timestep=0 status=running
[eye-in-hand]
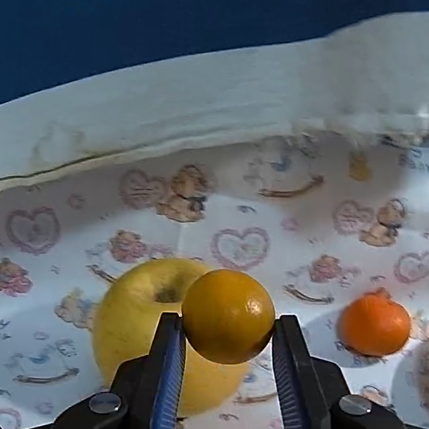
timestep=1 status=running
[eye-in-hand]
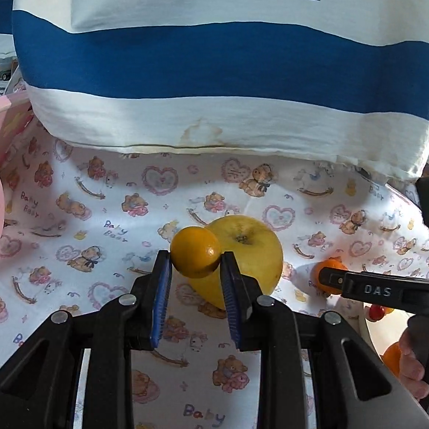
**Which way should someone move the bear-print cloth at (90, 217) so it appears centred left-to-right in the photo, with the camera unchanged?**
right

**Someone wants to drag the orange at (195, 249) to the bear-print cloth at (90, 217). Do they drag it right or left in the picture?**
left

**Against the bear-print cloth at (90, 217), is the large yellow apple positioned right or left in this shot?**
right

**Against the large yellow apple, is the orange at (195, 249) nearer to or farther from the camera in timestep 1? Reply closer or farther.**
closer

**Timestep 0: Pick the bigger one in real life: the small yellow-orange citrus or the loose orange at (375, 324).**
loose orange

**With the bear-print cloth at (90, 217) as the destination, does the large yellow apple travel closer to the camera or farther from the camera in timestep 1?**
farther

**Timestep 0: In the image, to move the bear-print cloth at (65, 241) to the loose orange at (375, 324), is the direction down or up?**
down

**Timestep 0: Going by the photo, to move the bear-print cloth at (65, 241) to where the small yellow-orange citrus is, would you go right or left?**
right

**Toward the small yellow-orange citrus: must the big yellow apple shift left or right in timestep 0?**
right

